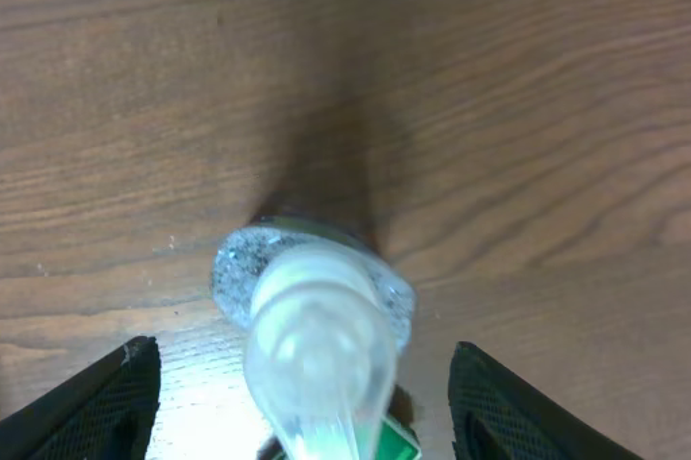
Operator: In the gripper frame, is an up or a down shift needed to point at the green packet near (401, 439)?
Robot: Down.
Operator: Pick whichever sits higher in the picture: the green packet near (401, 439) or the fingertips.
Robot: The fingertips.
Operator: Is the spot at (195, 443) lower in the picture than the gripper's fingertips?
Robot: Yes.
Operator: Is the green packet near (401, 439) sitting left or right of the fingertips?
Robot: Right.
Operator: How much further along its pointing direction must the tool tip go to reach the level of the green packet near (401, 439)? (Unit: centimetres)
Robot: Roughly 9.9 centimetres.
